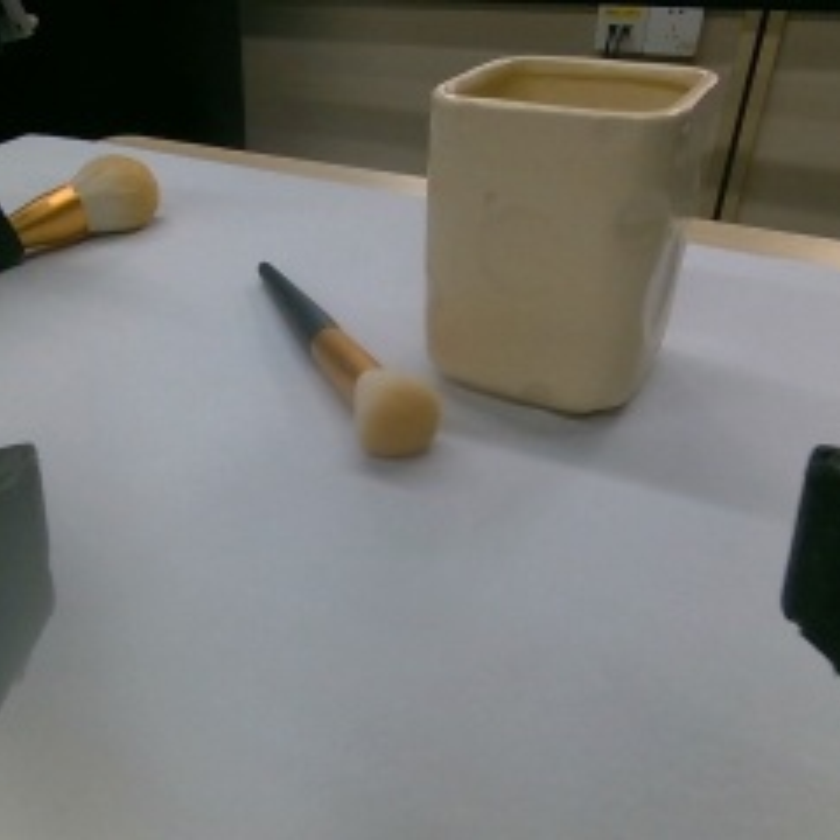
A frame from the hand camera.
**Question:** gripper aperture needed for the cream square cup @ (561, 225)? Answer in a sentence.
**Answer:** The breadth of the cream square cup @ (561, 225) is about 8.3cm.

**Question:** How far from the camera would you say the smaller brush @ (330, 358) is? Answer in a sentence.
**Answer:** Relative to the camera, the smaller brush @ (330, 358) sits at a depth of 30.0cm.

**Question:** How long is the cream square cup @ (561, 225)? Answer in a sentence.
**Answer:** Physically, the cream square cup @ (561, 225) is about 13.4cm in length.

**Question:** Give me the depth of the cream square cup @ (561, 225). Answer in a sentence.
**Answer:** The estimated depth of the cream square cup @ (561, 225) from the camera is 24.0cm.

